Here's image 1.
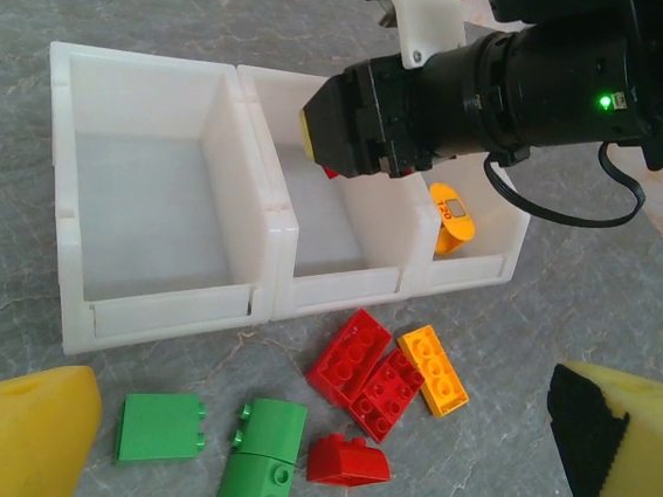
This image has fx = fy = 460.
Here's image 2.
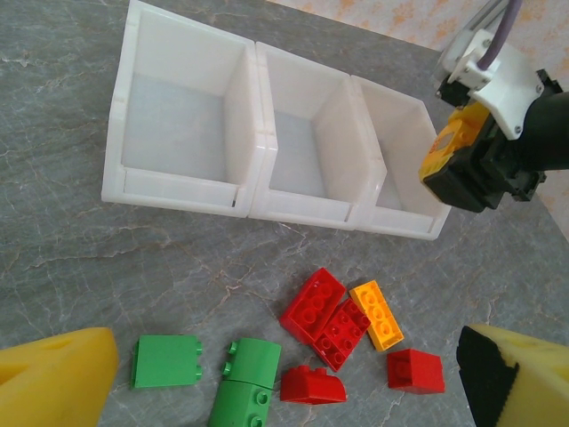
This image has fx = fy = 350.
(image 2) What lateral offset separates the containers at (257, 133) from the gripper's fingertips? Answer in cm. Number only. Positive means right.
-2.4
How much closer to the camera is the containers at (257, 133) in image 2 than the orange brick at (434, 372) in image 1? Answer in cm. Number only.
6.1
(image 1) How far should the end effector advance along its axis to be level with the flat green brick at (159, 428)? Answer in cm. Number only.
9.6
